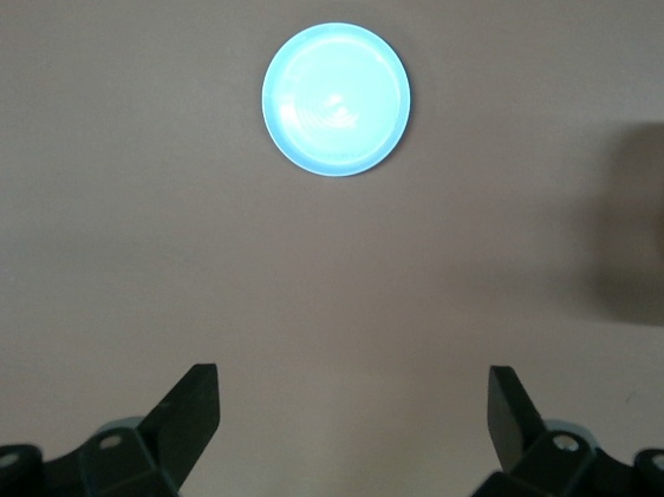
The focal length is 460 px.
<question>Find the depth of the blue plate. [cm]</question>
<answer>57.5</answer>
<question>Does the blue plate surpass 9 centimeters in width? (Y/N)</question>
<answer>Y.</answer>
